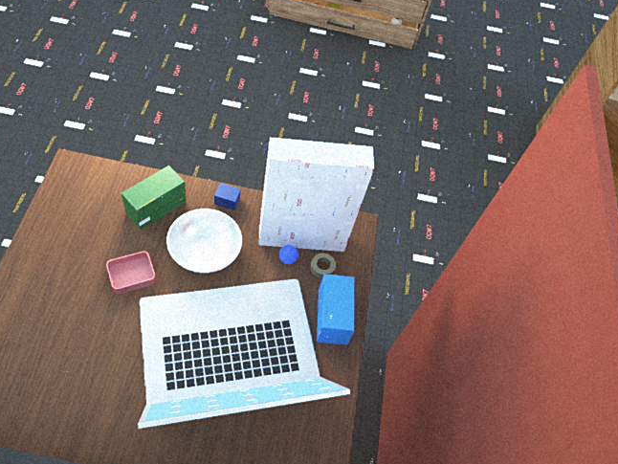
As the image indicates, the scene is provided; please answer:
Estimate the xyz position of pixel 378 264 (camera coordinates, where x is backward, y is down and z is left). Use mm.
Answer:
(-2322, 129, -273)

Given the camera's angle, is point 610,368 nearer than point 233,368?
Yes

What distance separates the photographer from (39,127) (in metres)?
2.462

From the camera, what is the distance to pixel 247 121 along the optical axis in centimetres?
263.8

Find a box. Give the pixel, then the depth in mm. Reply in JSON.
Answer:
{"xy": [154, 197], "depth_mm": 1272}

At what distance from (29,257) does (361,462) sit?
123.4 cm

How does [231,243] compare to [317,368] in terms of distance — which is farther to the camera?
[231,243]

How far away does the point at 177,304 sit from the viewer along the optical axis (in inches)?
47.83

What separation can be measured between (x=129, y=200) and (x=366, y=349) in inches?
45.62

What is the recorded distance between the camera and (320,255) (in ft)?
4.327

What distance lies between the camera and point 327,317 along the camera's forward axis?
3.852ft

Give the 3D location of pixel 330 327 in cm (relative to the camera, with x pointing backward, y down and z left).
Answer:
(-116.3, 19.0, -4.3)

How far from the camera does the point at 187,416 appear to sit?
2.982 feet

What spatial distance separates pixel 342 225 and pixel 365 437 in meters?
0.987

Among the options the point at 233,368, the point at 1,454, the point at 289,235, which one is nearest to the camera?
the point at 1,454

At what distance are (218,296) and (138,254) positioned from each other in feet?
0.655

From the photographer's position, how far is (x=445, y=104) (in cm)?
286.2

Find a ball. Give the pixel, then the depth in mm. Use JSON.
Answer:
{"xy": [288, 254], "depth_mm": 1285}

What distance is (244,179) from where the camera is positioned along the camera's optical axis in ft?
8.070
